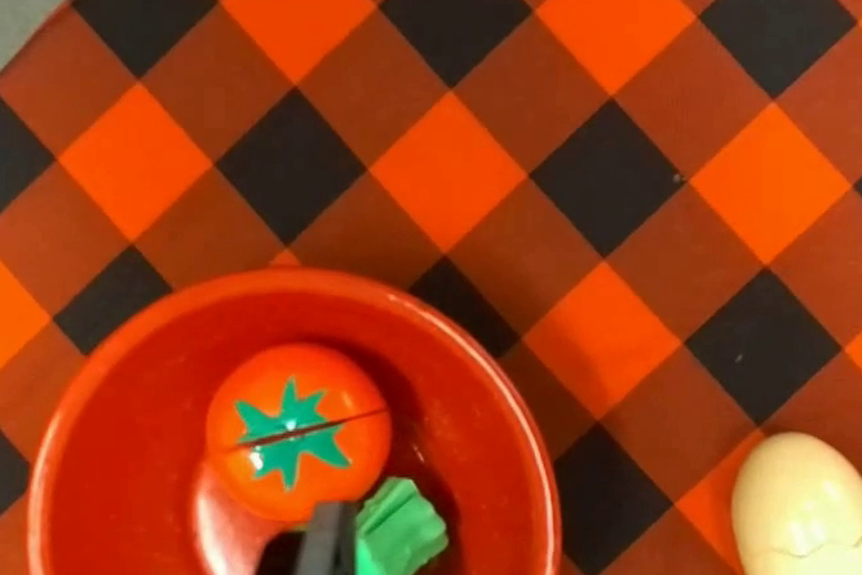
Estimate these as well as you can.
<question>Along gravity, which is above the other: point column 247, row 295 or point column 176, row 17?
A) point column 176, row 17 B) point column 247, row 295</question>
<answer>B</answer>
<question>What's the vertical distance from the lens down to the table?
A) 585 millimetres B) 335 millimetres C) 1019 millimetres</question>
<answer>B</answer>
